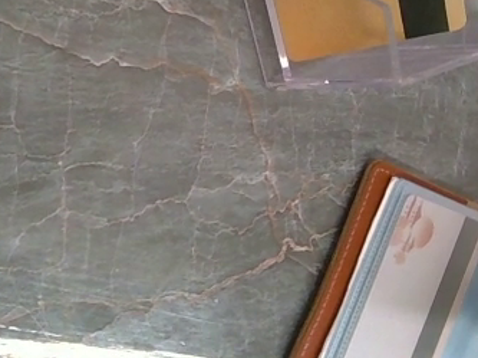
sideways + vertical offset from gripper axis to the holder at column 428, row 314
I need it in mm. right 90; down 104
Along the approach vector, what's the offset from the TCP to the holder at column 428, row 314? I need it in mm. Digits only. 106
